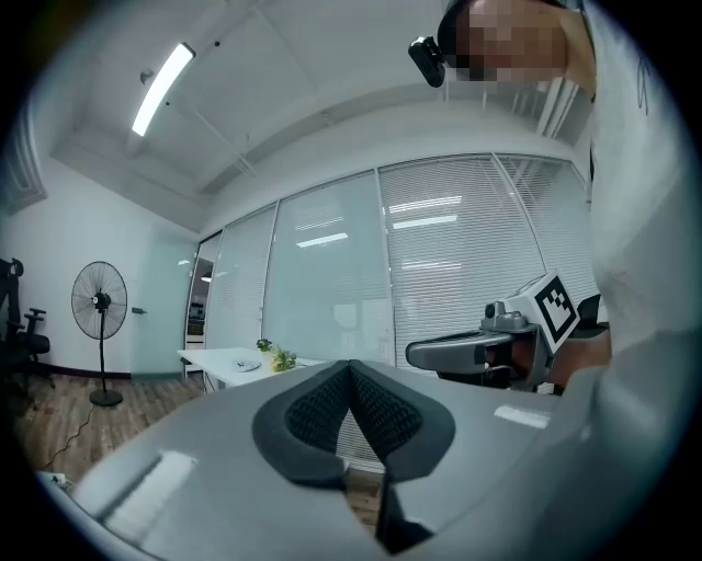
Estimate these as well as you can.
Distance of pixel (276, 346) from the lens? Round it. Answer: 120 cm
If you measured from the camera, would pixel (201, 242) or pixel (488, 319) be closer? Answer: Pixel (488, 319)
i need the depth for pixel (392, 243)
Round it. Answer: 109 cm
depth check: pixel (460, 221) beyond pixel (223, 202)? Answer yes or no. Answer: No
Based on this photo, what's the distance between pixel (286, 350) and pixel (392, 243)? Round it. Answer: 110 cm
